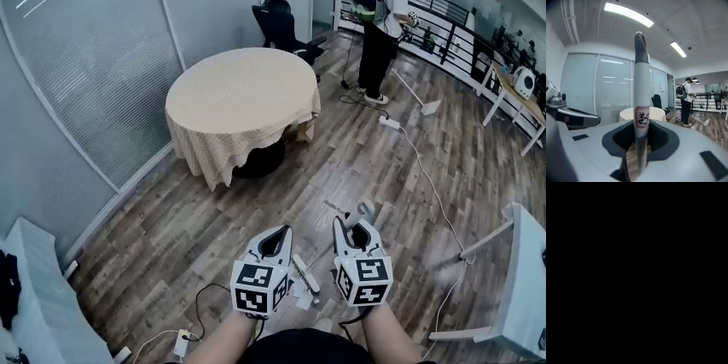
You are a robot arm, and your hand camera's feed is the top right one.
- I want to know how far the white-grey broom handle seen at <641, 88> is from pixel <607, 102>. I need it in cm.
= 177.6
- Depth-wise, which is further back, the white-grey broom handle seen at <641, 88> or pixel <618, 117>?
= pixel <618, 117>
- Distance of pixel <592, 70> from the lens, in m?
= 1.403
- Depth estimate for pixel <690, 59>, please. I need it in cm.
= 230.8
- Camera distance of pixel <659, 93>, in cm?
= 258.7
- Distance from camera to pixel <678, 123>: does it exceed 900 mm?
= Yes
